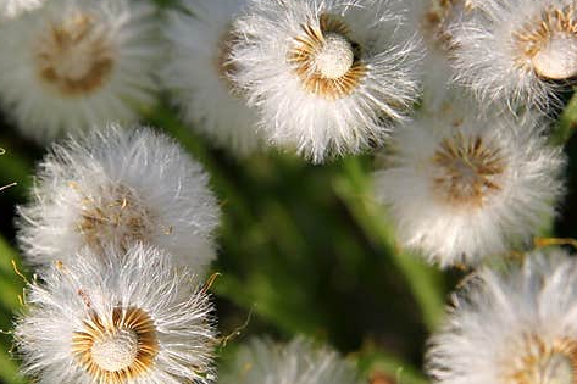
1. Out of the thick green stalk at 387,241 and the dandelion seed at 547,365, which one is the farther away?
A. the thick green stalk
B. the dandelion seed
A.
